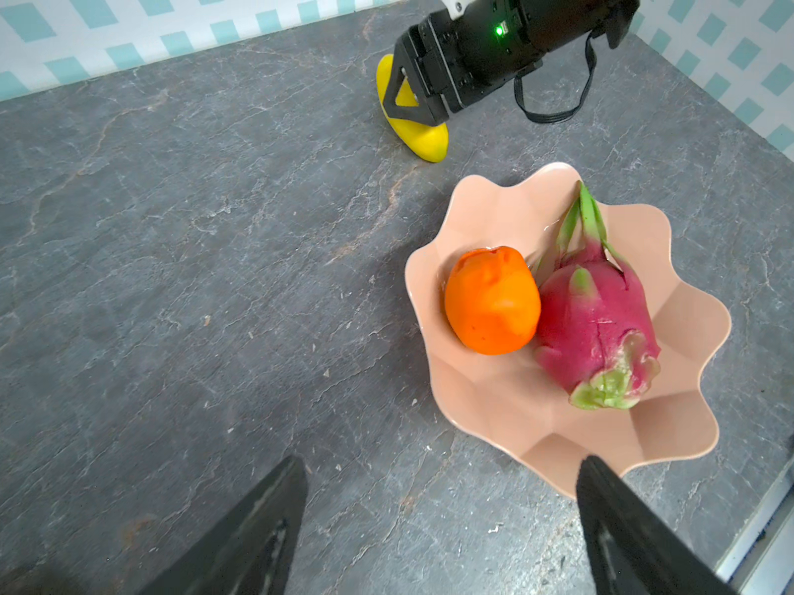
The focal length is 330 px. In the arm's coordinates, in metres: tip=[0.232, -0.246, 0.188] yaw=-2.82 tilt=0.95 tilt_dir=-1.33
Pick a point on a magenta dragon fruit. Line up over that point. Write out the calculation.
Magenta dragon fruit: pixel (597, 352)
Going straight down, the gripper lands at: (409, 476)
Gap right in the image ≈ 0.119 m
Gap up in the image ≈ 0.067 m
Image right, in the arm's axes = (cos(yaw), sin(yaw)) = (cos(-2.82), sin(-2.82)) = (-0.949, -0.316)
Image up, in the arm's axes = (-sin(yaw), cos(yaw)) = (0.316, -0.949)
Move = gap right · image right + gap up · image up = 0.119 · (-0.949, -0.316) + 0.067 · (0.316, -0.949) = (-0.092, -0.101) m
New position = tip + move = (0.232, -0.246) + (-0.092, -0.101) = (0.140, -0.347) m
Length of the move = √((-0.092)² + (-0.101)²) = 0.137 m
Lined up to begin with (within 0.02 m)? 0.137 ≥ 0.02, so no
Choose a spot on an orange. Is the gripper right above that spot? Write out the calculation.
Orange: pixel (491, 294)
Going straight down, the gripper lands at: (409, 476)
Gap right in the image ≈ 0.052 m
Gap up in the image ≈ 0.106 m
Image right, in the arm's axes = (cos(yaw), sin(yaw)) = (cos(-2.82), sin(-2.82)) = (-0.949, -0.316)
Image up, in the arm's axes = (-sin(yaw), cos(yaw)) = (0.316, -0.949)
Move = gap right · image right + gap up · image up = 0.052 · (-0.949, -0.316) + 0.106 · (0.316, -0.949) = (-0.016, -0.117) m
New position = tip + move = (0.232, -0.246) + (-0.016, -0.117) = (0.216, -0.363) m
Length of the move = √((-0.016)² + (-0.117)²) = 0.118 m
Lined up (within 0.02 m)? 0.118 ≥ 0.02, so no
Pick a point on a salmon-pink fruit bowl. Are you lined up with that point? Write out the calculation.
Salmon-pink fruit bowl: pixel (498, 397)
Going straight down, the gripper lands at: (409, 476)
Gap right in the image ≈ 0.067 m
Gap up in the image ≈ 0.050 m
Image right, in the arm's axes = (cos(yaw), sin(yaw)) = (cos(-2.82), sin(-2.82)) = (-0.949, -0.316)
Image up, in the arm's axes = (-sin(yaw), cos(yaw)) = (0.316, -0.949)
Move = gap right · image right + gap up · image up = 0.067 · (-0.949, -0.316) + 0.050 · (0.316, -0.949) = (-0.048, -0.069) m
New position = tip + move = (0.232, -0.246) + (-0.048, -0.069) = (0.184, -0.315) m
Length of the move = √((-0.048)² + (-0.069)²) = 0.084 m
Lined up (within 0.02 m)? 0.084 ≥ 0.02, so no
